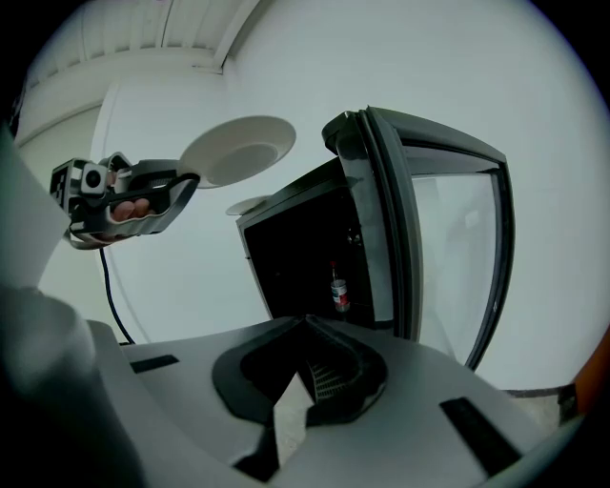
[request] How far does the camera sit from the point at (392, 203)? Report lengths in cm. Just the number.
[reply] 7.4
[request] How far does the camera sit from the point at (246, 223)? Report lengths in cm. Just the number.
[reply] 34.1
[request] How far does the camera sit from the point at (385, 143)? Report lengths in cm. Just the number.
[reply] 6.6
